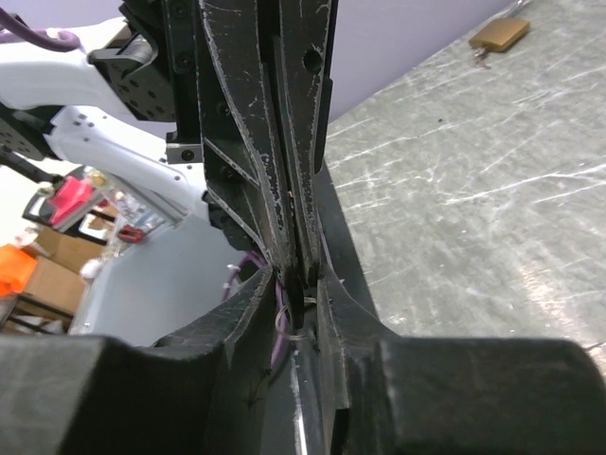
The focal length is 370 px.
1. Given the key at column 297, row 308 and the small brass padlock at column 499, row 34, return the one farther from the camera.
The small brass padlock
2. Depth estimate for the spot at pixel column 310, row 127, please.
134 mm
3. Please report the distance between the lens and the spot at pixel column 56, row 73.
301 mm
